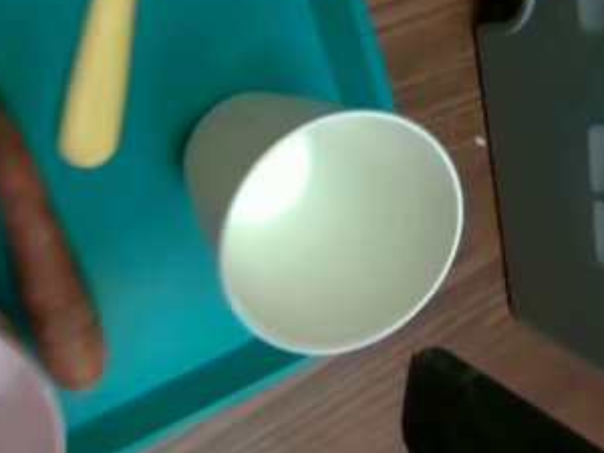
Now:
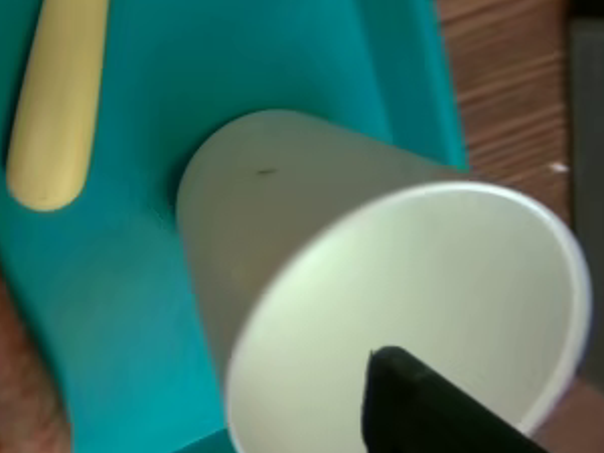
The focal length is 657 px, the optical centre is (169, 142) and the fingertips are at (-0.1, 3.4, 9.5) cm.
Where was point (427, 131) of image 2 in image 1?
[368, 98]
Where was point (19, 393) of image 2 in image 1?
[67, 303]
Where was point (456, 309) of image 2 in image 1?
[379, 207]
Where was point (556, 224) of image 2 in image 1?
[434, 141]
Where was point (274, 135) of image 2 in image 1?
[255, 101]
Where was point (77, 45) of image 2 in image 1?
[111, 41]
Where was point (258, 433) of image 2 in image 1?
[249, 292]
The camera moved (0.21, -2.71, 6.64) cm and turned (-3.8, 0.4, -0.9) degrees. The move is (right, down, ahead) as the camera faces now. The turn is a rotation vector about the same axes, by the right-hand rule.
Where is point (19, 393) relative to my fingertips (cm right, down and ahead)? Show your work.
Same point in image 1: (67, 303)
Lens distortion: small
Without the rotation = (67, 303) rotated by (3.8, -0.4, 0.9) degrees = (62, 256)
Shift in y = 256 - 393 = -137 px
Pixels from centre = 256 - 142 = 114 px
Depth = (focal length * move down - pixels from centre * move ahead) / shift = (657 * (-2.71) - 114 * 6.64) / (-137) = (-1780.47 - 756.96) / (-137) = -2537.43 / (-137) = 18.5 cm
Right of the camera = (x - centre x) * depth / focal length = (19 - 169) * 18.5 / 657 = -4.2 cm
Down from the camera = (y - centre y) * depth / focal length = (393 - 142) * 18.5 / 657 = 7.1 cm
Offset = (right, down, depth) - fingertips = (-4.2, 7.1, 18.5) - (-0.1, 3.4, 9.5) = (-4.1, 3.7, 9.0) cm
Would the fingertips close on that exact spot? no
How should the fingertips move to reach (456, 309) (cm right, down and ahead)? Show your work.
Same point in image 1: (379, 207)
Lens distortion: small
Without the rotation = (379, 207) rotated by (3.8, -0.4, 0.9) degrees = (372, 166)
Shift in y = 166 - 309 = -143 px
Pixels from centre = 166 - 142 = 24 px
Depth = (focal length * move down - pixels from centre * move ahead) / shift = (657 * (-2.71) - 24 * 6.64) / (-143) = (-1780.47 - 159.36) / (-143) = -1939.83 / (-143) = 13.6 cm
Right of the camera = (x - centre x) * depth / focal length = (456 - 169) * 13.6 / 657 = 5.9 cm
Down from the camera = (y - centre y) * depth / focal length = (309 - 142) * 13.6 / 657 = 3.5 cm
Offset = (right, down, depth) - fingertips = (5.9, 3.5, 13.6) - (-0.1, 3.4, 9.5) = (6.0, 0.1, 4.1) cm
Would the fingertips close on that exact spot? no
